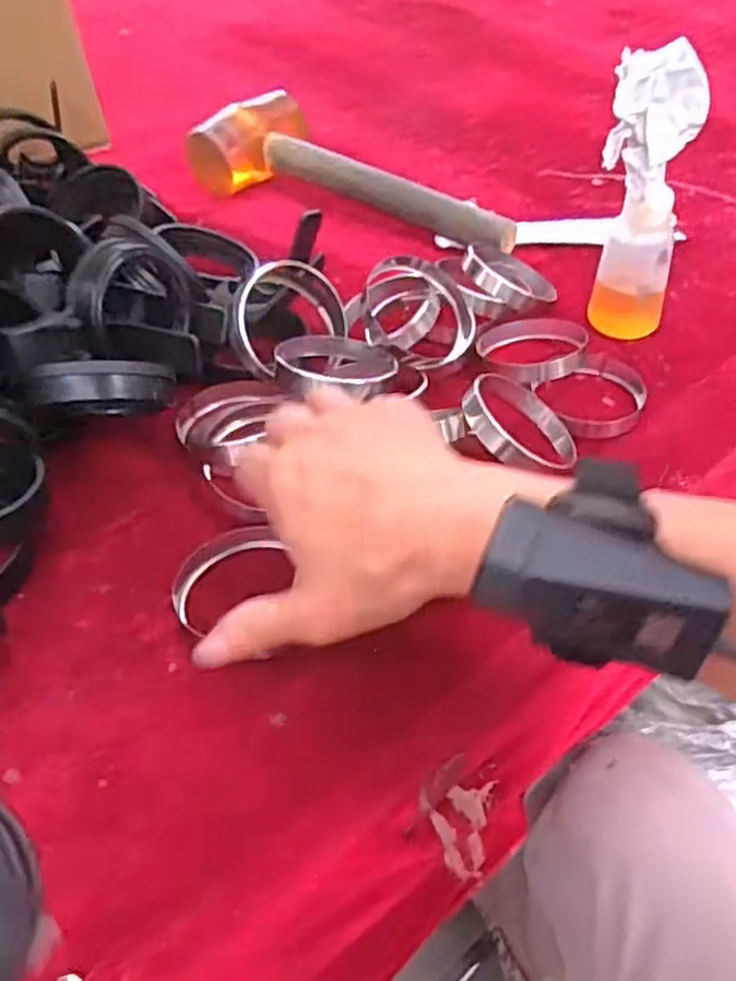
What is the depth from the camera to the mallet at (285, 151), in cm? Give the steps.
Edges: (186, 159), (514, 224)
Physical size parallel to the image plane: about 27.3 cm
Apparent size = sqrt((514 - 186)^2 + (224 - 159)^2) = 334 px
Focal length: about 750 px
Depth = focal length * physical size / apparent size = 750 * 27.3 / 334 = 61.3 cm
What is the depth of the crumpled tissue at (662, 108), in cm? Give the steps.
Edges: (660, 46), (635, 197)
Physical size parallel to the image plane: about 8.9 cm
Apparent size = sqrt((660 - 635)^2 + (197 - 46)^2) = 153 px
Depth = focal length * physical size / apparent size = 750 * 8.9 / 153 = 43.6 cm
